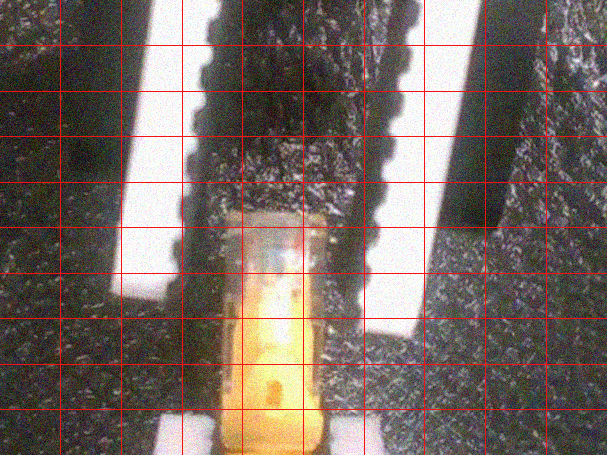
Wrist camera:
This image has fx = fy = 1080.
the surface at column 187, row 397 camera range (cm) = 40
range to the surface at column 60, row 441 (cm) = 39
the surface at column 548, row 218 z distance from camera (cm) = 42
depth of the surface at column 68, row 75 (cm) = 40
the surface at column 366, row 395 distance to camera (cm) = 41
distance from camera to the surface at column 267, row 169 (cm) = 41
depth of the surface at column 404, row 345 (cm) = 41
